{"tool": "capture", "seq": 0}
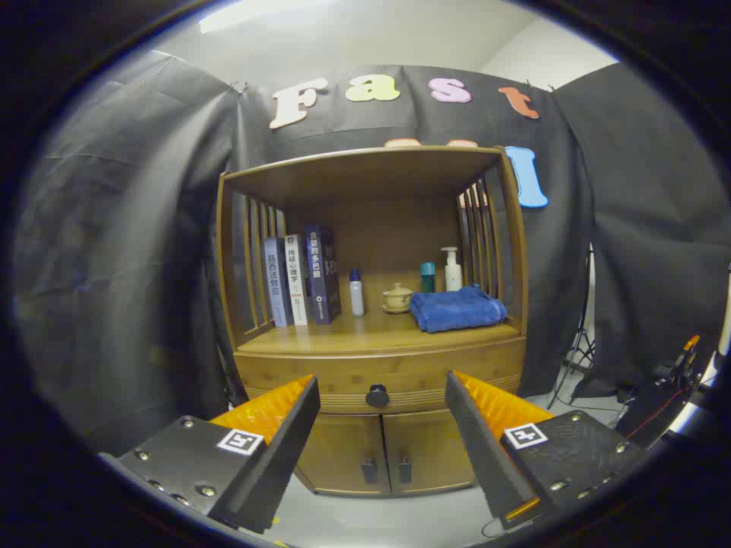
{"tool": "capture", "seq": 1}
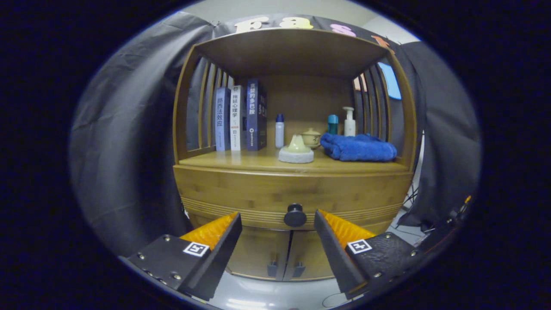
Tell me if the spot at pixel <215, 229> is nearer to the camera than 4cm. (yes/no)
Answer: No.
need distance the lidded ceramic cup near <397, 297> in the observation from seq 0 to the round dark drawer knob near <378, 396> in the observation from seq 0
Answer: Going straight from the lidded ceramic cup near <397, 297> in the observation from seq 0 to the round dark drawer knob near <378, 396> in the observation from seq 0 covers 32.9cm.
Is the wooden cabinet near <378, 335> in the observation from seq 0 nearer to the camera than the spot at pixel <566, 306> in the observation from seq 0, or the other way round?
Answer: Of the wooden cabinet near <378, 335> in the observation from seq 0 and the spot at pixel <566, 306> in the observation from seq 0, the one nearer the lens is the wooden cabinet near <378, 335> in the observation from seq 0.
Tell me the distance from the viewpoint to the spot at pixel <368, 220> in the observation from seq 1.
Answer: From where the picture was taken, the spot at pixel <368, 220> in the observation from seq 1 is about 23.2cm away.
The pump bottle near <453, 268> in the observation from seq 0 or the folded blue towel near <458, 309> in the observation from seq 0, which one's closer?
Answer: Of the folded blue towel near <458, 309> in the observation from seq 0 and the pump bottle near <453, 268> in the observation from seq 0, the shallower in depth is the folded blue towel.
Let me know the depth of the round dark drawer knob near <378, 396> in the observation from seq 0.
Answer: The distance between the lens and the round dark drawer knob near <378, 396> in the observation from seq 0 is 33.2cm.
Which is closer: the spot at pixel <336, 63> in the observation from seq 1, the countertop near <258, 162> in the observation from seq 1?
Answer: Checking the spot at pixel <336, 63> in the observation from seq 1 against the countertop near <258, 162> in the observation from seq 1, the one with less depth is the countertop near <258, 162> in the observation from seq 1.
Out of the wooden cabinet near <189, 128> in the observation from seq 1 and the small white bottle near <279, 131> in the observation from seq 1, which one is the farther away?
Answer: In terms of distance to the camera, between the wooden cabinet near <189, 128> in the observation from seq 1 and the small white bottle near <279, 131> in the observation from seq 1 the larger belongs to the wooden cabinet.
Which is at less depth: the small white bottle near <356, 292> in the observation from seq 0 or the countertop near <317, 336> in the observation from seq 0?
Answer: The nearer to the camera, of the small white bottle near <356, 292> in the observation from seq 0 and the countertop near <317, 336> in the observation from seq 0, is the countertop.
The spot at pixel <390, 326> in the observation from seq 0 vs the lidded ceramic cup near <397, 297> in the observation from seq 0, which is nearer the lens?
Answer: From the camera's viewpoint, the closer of the spot at pixel <390, 326> in the observation from seq 0 and the lidded ceramic cup near <397, 297> in the observation from seq 0 is the spot at pixel <390, 326> in the observation from seq 0.
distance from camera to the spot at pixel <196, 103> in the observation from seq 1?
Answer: Seen from the camera, the spot at pixel <196, 103> in the observation from seq 1 lies at a depth of 60.0cm.
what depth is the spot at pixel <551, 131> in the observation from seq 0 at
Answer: Along the camera's viewing axis, the spot at pixel <551, 131> in the observation from seq 0 is 72.9cm out.
